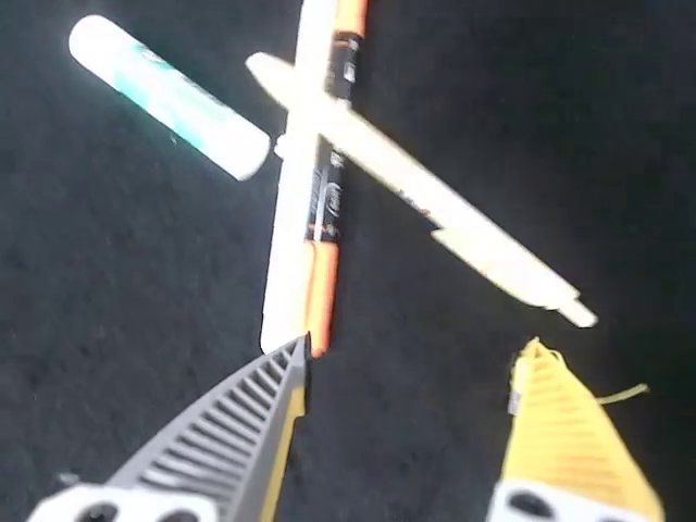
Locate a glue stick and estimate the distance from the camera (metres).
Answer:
[164,97], 0.189 metres

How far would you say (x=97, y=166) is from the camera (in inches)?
8.12

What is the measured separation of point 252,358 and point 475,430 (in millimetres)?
89

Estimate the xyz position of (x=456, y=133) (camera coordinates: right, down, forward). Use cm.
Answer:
(4.4, -4.5, 18.3)

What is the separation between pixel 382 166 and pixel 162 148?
0.09 metres

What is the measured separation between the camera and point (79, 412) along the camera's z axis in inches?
8.29

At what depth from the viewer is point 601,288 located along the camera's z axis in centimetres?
17.6

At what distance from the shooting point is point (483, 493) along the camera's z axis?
184 millimetres

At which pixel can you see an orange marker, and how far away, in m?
(317, 184), 0.188 m

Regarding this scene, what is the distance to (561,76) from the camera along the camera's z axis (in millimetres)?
177

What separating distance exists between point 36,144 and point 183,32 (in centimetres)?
7.9

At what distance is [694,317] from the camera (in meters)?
0.17

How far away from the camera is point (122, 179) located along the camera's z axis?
0.20m

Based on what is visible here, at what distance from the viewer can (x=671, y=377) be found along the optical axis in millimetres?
172

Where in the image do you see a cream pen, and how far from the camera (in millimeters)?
(435, 206), 185 millimeters

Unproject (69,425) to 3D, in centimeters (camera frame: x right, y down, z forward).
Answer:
(-11.4, 7.3, 21.1)

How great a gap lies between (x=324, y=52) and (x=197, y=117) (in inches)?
2.13
